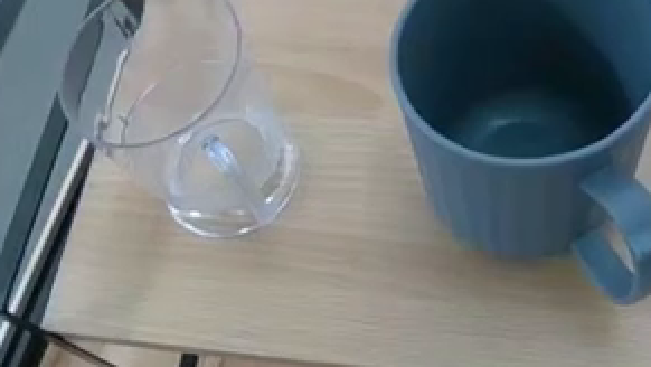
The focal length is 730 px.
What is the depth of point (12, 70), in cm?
179.6
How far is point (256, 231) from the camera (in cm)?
32.1
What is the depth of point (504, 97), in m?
0.301
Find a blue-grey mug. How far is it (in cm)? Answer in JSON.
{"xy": [533, 39], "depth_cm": 27.4}
